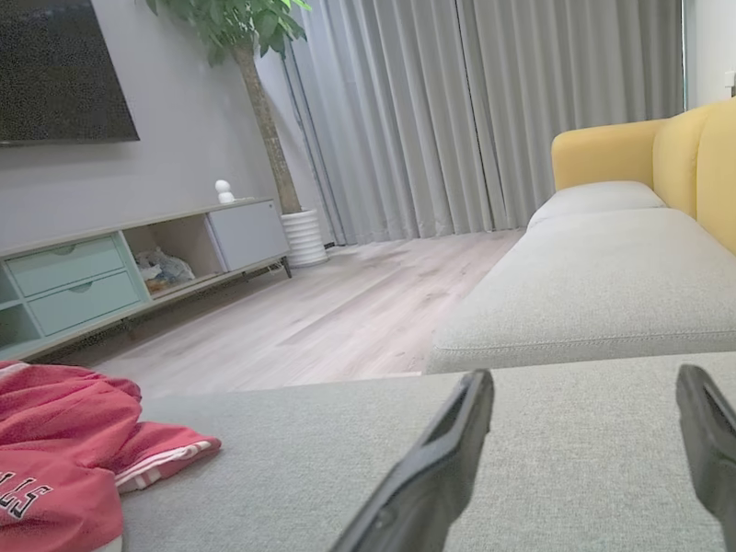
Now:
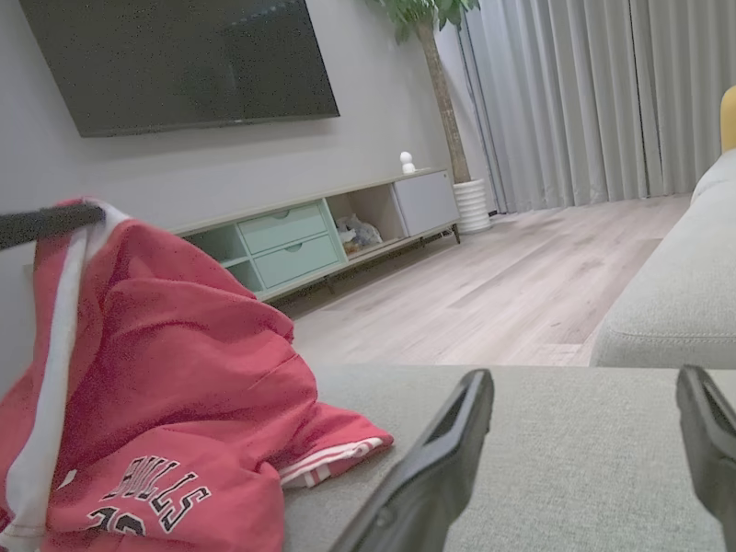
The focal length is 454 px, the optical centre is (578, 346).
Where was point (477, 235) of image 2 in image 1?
[312, 269]
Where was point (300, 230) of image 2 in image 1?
[89, 267]
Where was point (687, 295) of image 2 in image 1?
[499, 314]
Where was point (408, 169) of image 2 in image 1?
[226, 199]
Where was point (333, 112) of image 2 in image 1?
[131, 136]
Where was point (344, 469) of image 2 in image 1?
[174, 471]
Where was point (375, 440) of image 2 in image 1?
[204, 443]
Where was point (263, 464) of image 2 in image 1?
[95, 467]
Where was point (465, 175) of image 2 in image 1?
[295, 205]
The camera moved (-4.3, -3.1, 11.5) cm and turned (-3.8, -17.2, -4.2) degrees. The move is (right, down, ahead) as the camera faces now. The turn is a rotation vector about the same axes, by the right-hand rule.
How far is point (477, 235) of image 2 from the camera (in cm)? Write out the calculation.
Same point in image 1: (312, 269)
Lens distortion: small
Corrected for the turn = (312, 269) rotated by (3.8, 17.2, 4.2) degrees = (476, 235)
Parallax in x = 476 - 477 = -1 px, too small to triangulate
Depth ≈ 323.0 cm
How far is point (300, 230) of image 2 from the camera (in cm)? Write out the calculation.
Same point in image 1: (89, 267)
Lens distortion: too large to triangulate
Depth ≈ 202.3 cm
